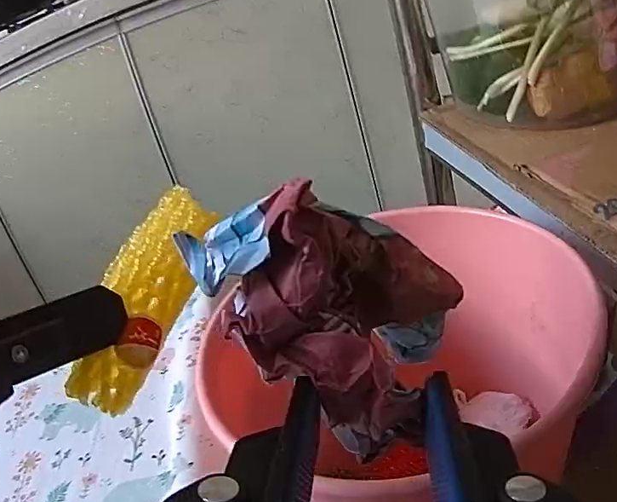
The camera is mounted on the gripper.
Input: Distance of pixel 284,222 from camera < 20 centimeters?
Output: yep
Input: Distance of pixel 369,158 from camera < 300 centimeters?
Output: yep
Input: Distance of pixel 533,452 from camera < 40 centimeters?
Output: yep
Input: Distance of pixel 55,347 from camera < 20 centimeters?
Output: yep
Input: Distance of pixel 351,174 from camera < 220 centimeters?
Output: yep
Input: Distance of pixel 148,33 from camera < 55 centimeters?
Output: nope
